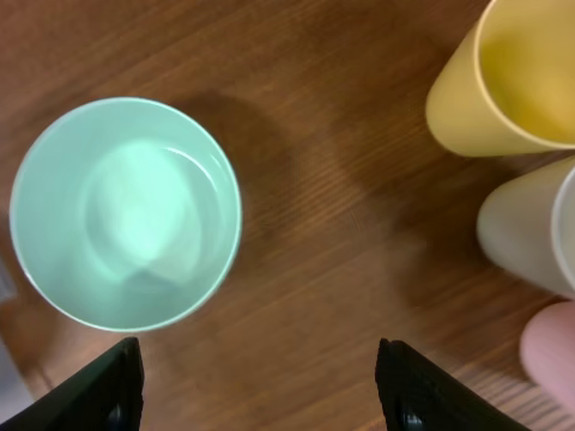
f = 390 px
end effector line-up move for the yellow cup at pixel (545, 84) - 5.9 inches to the right, 1.9 inches up
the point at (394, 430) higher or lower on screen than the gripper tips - lower
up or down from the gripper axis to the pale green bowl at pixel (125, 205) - down
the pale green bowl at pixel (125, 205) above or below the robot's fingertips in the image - above
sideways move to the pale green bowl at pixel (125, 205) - 3.6 inches to the left
